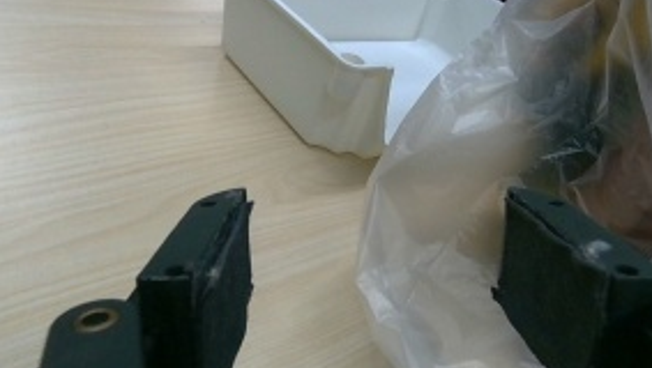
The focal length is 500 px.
Q1. In this picture, how far from the camera is the point at (123, 31)? Answer in a sentence.
A1. From the lens, the point at (123, 31) is about 0.42 m away.

Q2. Camera distance of the point at (570, 254)? Answer in a sentence.
A2. In this image, the depth of the point at (570, 254) is roughly 0.08 m.

Q3. Distance of the point at (238, 113) from camera < 0.3 m? Answer yes or no.
A3. No

Q4. Of the point at (17, 185) and the point at (586, 343), which one is farther from the camera? Answer in a sentence.
A4. Of the point at (586, 343) and the point at (17, 185), the camera is farther from the point at (17, 185).

Q5. How far into the scene is the point at (273, 109), counting from the camera? Answer in a sentence.
A5. Along the camera's viewing axis, the point at (273, 109) is 0.39 m out.

